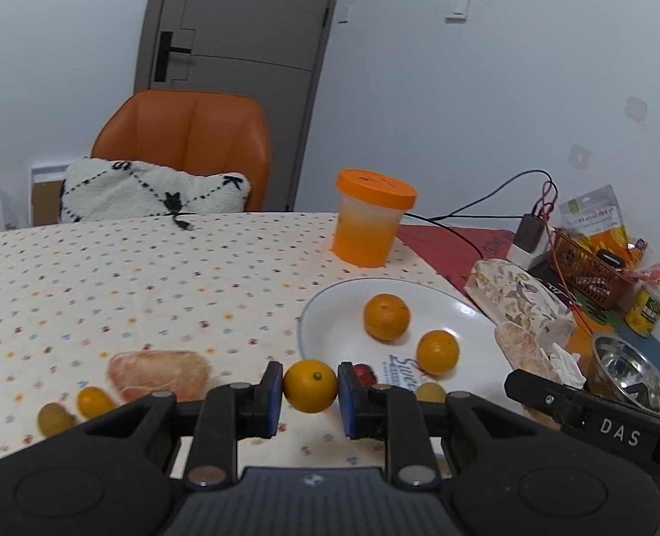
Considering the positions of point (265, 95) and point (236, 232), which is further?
point (265, 95)

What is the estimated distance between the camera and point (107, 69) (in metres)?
1.133

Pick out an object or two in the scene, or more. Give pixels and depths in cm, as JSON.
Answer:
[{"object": "white plate", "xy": [335, 301], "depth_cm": 31.3}, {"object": "small orange fruit", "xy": [95, 401], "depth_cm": 17.6}, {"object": "orange-lidded jar", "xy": [372, 217], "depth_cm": 42.3}, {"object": "bench", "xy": [99, 292], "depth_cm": 29.3}]

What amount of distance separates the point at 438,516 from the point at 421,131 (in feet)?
4.000

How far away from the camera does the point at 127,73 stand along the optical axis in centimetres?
119.2

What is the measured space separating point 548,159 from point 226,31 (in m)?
1.376

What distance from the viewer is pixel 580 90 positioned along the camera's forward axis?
62.8cm

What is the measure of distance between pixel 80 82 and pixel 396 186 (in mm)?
1473

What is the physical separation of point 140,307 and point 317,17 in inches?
67.58

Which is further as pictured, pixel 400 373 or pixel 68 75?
pixel 68 75

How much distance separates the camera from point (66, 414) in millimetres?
160

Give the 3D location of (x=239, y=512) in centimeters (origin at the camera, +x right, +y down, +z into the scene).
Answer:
(-1.4, 4.0, 4.7)

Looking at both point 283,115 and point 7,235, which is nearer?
point 7,235

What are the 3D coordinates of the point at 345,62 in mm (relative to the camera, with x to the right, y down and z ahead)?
(78, -929, 1432)

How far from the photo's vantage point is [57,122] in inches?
44.03

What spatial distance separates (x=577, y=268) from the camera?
60.4 centimetres

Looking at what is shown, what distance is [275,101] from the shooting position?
1.591m

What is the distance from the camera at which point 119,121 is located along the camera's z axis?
0.739 meters
